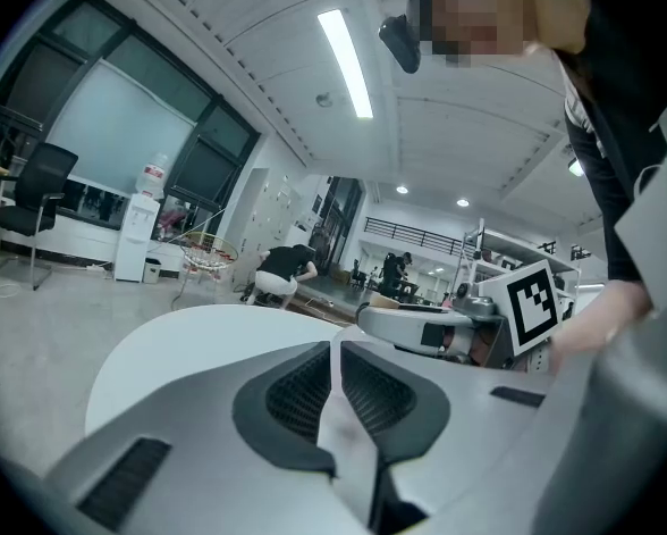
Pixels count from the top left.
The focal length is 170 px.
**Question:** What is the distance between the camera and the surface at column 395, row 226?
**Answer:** about 530 centimeters

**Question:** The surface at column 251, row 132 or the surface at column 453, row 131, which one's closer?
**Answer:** the surface at column 453, row 131

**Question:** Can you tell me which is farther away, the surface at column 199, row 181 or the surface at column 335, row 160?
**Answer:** the surface at column 335, row 160

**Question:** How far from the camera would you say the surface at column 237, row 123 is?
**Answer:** about 201 centimeters

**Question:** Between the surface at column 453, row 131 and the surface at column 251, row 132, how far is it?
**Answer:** about 306 centimeters

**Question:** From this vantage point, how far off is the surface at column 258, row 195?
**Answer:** about 212 centimeters

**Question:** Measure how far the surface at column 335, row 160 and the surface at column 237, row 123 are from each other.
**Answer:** about 194 centimeters

